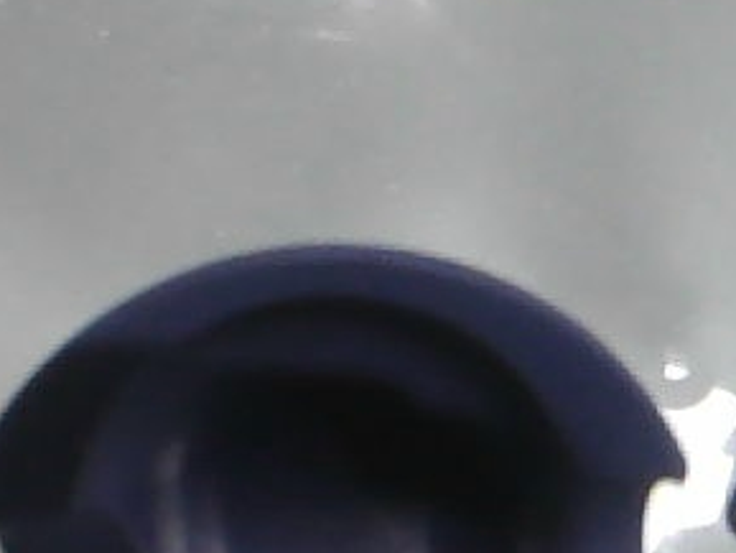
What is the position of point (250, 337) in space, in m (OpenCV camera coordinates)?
(-0.009, 0.005, 0.098)

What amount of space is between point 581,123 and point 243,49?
4.0cm

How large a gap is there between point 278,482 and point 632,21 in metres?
0.072

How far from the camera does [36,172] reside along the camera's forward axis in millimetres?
146

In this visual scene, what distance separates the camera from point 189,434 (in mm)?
102

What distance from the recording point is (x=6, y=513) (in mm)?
98

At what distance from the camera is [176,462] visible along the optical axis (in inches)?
4.02

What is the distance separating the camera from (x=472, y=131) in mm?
147

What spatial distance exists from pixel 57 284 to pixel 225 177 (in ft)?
0.080

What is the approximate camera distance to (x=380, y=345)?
0.099 meters

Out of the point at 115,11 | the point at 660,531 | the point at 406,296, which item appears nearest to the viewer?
the point at 406,296

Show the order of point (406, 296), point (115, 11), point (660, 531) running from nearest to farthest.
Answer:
1. point (406, 296)
2. point (115, 11)
3. point (660, 531)

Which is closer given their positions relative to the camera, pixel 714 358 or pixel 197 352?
pixel 197 352

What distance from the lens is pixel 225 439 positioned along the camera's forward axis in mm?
103

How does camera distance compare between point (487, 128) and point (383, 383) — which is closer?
point (383, 383)

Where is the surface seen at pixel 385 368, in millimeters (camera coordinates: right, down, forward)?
(1, 7, 101)

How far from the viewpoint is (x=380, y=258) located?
0.298ft

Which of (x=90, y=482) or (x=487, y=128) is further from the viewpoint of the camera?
(x=487, y=128)

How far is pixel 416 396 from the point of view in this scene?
102 millimetres

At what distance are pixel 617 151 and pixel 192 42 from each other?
51 millimetres

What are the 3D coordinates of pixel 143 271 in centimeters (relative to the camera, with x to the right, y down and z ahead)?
(-2.7, -0.1, 15.0)

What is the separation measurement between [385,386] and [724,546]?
84 mm

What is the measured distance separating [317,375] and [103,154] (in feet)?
0.183
